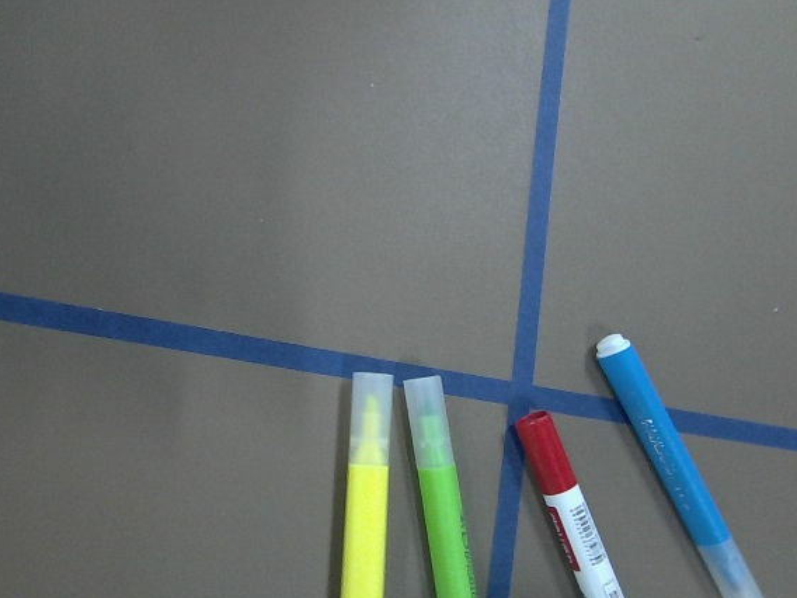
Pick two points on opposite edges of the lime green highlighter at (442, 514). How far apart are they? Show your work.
Real size ≈ 1.5 cm
Edges: (424, 517), (462, 511)
Size in the image = √((462 − 424)² + (517 − 511)²) = 38 px
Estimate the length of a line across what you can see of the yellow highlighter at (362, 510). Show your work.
Real size ≈ 1.5 cm
Edges: (345, 510), (386, 512)
Size in the image = √((386 − 345)² + (512 − 510)²) = 41 px
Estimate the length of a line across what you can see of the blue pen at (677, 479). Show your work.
Real size ≈ 1.5 cm
Edges: (664, 486), (697, 469)
Size in the image = √((697 − 664)² + (486 − 469)²) = 37 px
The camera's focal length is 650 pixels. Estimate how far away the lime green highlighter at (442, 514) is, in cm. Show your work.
Distance = focal length × real size ÷ size in the image = 650 × 1.5 ÷ 38 = 25.7 cm
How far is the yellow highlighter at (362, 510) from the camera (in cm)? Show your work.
Distance = focal length × real size ÷ size in the image = 650 × 1.5 ÷ 41 = 23.8 cm
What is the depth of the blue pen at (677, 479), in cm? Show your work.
Distance = focal length × real size ÷ size in the image = 650 × 1.5 ÷ 37 = 26.4 cm
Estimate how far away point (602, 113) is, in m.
0.30
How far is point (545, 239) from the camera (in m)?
0.29
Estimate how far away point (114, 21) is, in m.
0.26
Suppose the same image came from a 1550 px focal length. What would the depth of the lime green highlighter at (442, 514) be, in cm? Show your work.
Distance = focal length × real size ÷ size in the image = 1550 × 1.5 ÷ 38 = 61.2 cm
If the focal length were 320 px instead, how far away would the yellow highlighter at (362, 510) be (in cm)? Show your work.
Distance = focal length × real size ÷ size in the image = 320 × 1.5 ÷ 41 = 11.7 cm
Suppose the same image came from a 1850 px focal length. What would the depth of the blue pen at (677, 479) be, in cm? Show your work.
Distance = focal length × real size ÷ size in the image = 1850 × 1.5 ÷ 37 = 75.0 cm
